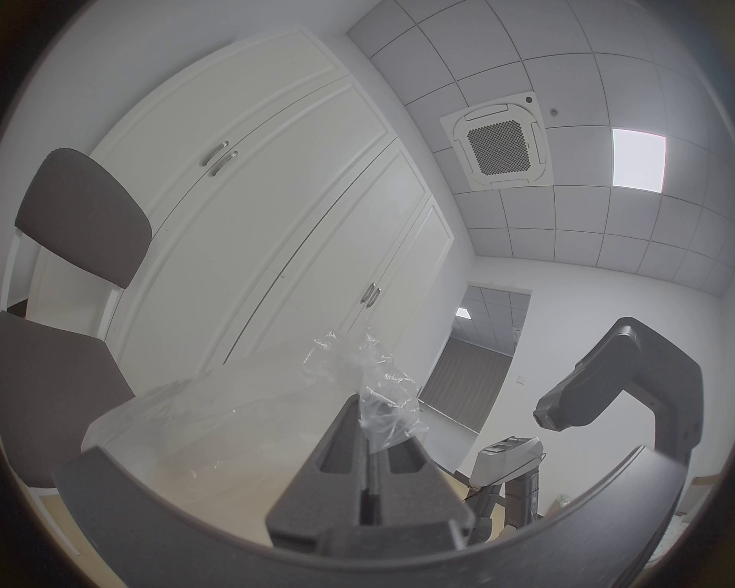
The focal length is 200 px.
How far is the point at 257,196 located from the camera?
1.814 ft

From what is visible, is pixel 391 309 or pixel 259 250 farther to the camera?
pixel 391 309

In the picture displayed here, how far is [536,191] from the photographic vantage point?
4.840 ft

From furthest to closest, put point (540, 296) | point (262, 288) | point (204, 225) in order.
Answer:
point (540, 296) → point (262, 288) → point (204, 225)

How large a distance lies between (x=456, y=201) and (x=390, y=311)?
6.846ft

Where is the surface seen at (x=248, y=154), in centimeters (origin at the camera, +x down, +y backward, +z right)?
(-45.2, -49.7, -38.4)

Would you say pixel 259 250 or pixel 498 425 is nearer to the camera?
pixel 259 250

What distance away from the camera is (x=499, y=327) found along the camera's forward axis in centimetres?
433.7

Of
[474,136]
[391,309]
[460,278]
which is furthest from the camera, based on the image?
[460,278]

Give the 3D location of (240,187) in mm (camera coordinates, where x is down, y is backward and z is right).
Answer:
(-337, -513, -398)

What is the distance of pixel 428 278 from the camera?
1199mm

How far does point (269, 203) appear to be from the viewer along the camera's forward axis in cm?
58.2

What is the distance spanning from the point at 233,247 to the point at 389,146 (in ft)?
2.770

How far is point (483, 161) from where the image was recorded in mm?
1578

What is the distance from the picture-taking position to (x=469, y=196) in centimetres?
211.4

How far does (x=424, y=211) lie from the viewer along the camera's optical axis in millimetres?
1074

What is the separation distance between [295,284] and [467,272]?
9.100 feet

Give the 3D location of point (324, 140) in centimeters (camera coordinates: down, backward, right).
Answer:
(-60.0, -64.2, -16.8)

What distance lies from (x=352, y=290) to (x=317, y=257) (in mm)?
216

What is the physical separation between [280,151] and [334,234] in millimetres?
367

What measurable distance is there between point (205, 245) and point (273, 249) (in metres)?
0.218

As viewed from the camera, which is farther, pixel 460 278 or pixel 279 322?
pixel 460 278

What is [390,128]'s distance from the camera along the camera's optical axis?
818 millimetres
